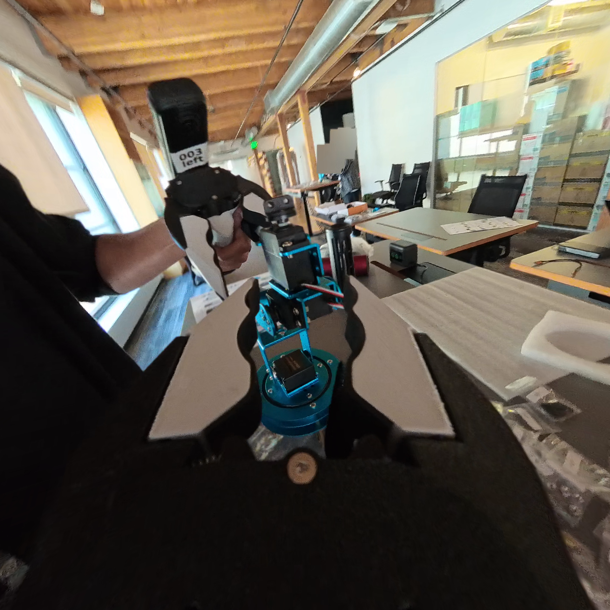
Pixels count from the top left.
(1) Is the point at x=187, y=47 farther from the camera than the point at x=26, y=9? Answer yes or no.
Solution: yes
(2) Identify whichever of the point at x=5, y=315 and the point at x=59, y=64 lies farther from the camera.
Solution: the point at x=59, y=64
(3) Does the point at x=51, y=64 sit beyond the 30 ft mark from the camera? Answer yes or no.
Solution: no
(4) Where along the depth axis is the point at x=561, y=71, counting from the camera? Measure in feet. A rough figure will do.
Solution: 10 ft
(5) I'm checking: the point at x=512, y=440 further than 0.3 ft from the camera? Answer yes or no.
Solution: no
